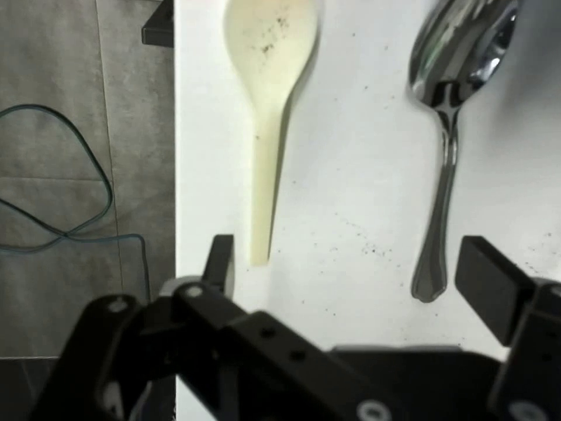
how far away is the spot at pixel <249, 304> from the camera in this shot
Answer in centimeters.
~26.0 cm
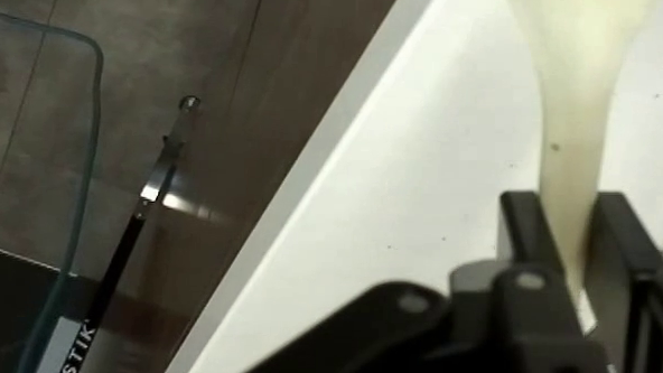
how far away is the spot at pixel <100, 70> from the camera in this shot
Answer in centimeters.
~134.7 cm
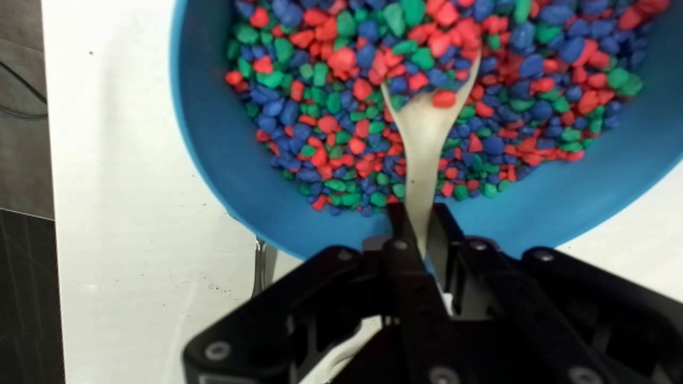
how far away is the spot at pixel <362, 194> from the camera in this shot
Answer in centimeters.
~18.6 cm
